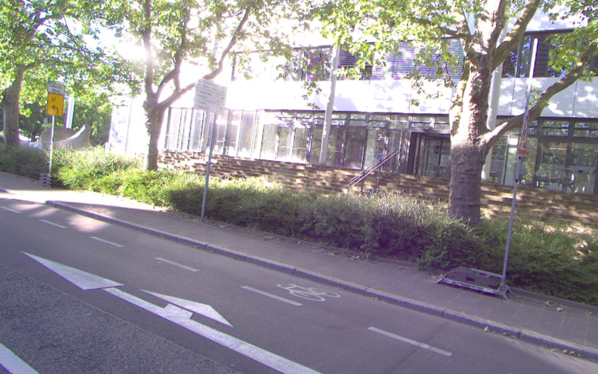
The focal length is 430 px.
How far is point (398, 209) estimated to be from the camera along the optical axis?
890cm

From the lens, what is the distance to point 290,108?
26.6 metres

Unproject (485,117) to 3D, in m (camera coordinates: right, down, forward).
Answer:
(3.75, -1.34, 8.43)

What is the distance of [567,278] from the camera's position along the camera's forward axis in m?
6.95

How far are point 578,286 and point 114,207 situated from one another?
11510mm

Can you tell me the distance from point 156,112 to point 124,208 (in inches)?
128

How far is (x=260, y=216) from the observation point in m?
10.8

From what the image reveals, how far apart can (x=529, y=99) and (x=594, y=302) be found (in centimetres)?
331

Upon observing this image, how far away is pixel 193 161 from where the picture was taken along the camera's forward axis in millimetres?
23991

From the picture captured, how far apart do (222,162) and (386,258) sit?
15.7 metres

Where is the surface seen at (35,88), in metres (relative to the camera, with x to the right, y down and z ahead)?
(-14.03, -5.07, 24.26)

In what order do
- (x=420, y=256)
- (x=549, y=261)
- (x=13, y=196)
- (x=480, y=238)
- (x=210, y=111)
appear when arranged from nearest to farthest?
1. (x=549, y=261)
2. (x=480, y=238)
3. (x=420, y=256)
4. (x=210, y=111)
5. (x=13, y=196)

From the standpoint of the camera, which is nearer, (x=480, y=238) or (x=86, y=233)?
(x=480, y=238)

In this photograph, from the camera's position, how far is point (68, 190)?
1567 centimetres

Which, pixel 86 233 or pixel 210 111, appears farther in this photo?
pixel 210 111

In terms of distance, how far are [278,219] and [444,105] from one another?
1383 centimetres

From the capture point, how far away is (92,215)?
11254 mm

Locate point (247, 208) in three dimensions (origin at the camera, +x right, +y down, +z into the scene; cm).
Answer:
(-127, 51, 1107)

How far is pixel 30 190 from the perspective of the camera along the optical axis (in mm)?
14928

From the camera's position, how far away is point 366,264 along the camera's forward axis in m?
8.41

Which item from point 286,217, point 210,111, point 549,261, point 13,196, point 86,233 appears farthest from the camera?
point 13,196

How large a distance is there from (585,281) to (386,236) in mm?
3579
